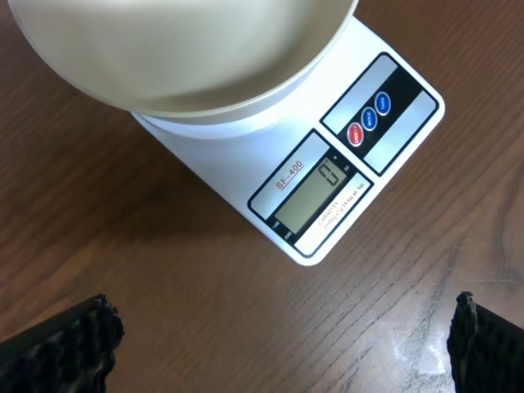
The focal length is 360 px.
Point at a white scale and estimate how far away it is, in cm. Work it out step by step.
Position in the image: (308, 158)
Endpoints: (220, 195), (368, 29)
Size in the image = sqrt((368 - 220)^2 + (195 - 29)^2) = 222 px
True size: about 15.2 cm
Depth = focal length * true size / size in the image = 360 * 15.2 / 222 = 24.6 cm
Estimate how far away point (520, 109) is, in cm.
26.0
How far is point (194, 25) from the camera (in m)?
0.225
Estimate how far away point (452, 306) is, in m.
0.245
